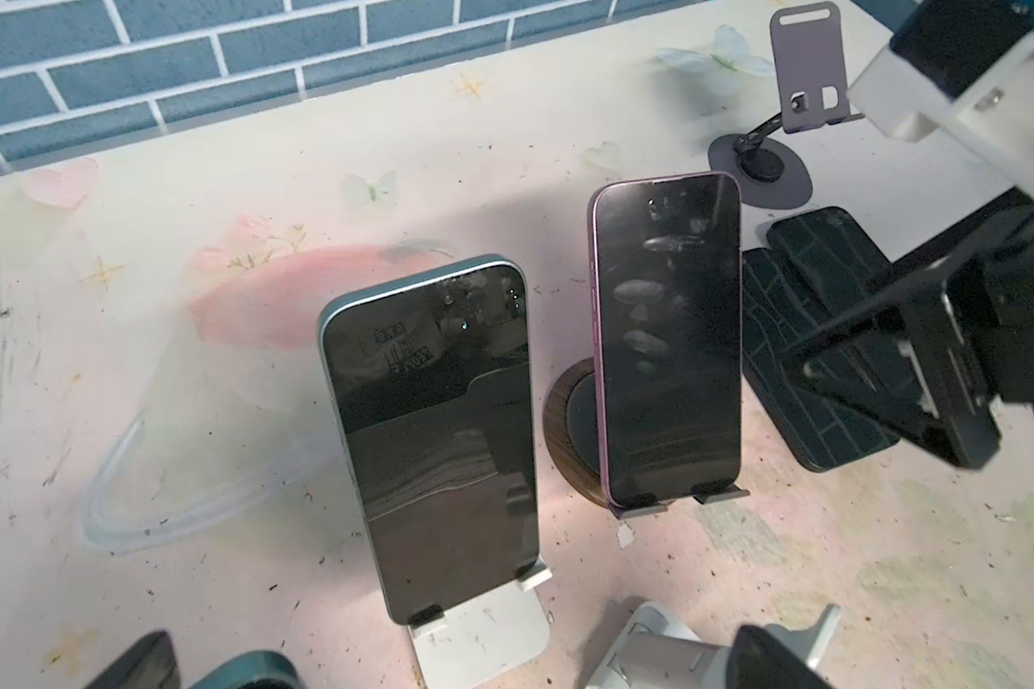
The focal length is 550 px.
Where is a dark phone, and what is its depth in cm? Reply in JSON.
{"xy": [421, 341], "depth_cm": 17.9}
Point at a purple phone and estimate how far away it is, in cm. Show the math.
Pixel: (664, 225)
Edges: (663, 177), (673, 498)
Size in the image = sqrt((673 - 663)^2 + (498 - 177)^2) = 321 px
Real size ≈ 14.4 cm
Depth = focal length * real size / size in the image = 550 * 14.4 / 321 = 24.7 cm
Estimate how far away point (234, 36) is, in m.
0.439
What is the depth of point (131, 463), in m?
0.309
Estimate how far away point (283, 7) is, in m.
0.437
